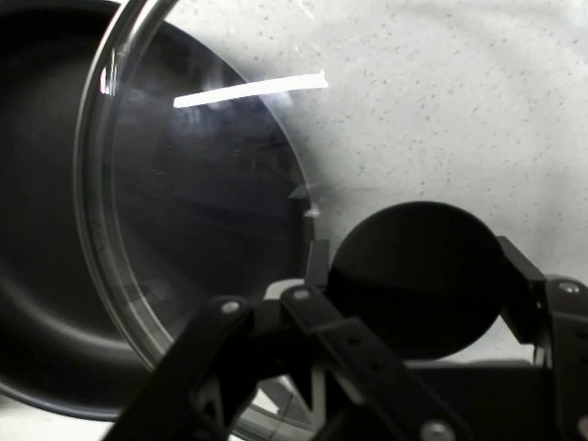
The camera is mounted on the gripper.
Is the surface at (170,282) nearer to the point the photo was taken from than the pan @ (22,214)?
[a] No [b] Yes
b
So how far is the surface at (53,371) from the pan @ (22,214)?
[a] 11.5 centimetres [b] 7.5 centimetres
a
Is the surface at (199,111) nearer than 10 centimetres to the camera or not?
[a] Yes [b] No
b
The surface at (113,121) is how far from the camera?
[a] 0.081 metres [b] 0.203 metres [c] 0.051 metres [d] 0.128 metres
b
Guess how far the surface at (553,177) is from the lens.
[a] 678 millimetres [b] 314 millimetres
b
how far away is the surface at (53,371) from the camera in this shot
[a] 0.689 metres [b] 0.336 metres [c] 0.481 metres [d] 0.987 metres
b
